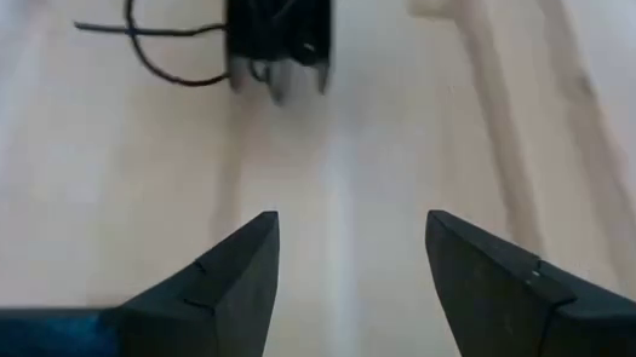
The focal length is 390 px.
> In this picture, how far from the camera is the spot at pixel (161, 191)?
approx. 15.5 cm
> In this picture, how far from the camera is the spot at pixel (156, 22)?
approx. 18.7 cm
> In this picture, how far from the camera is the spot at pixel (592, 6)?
approx. 21.4 cm
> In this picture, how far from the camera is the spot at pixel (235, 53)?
approx. 13.4 cm
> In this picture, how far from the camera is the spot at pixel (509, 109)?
approx. 18.3 cm
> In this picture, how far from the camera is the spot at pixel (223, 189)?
approx. 15.7 cm
